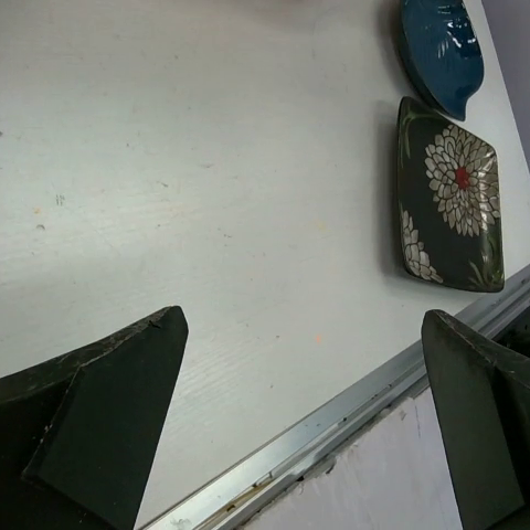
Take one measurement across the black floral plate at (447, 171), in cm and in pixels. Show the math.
Physical size ≈ 19.1 cm
Opposite edges: (443, 117), (454, 287)
Size in pixels = √((454 − 443)² + (287 − 117)²) = 170 px
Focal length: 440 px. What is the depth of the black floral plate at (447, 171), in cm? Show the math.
Distance = focal length × physical size / size in pixels = 440 × 19.1 / 170 = 49.4 cm
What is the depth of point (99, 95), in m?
0.277
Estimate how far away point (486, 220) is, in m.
0.526
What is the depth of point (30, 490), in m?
0.072
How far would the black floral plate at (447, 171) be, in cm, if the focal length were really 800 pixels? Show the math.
Distance = focal length × physical size / size in pixels = 800 × 19.1 / 170 = 89.9 cm
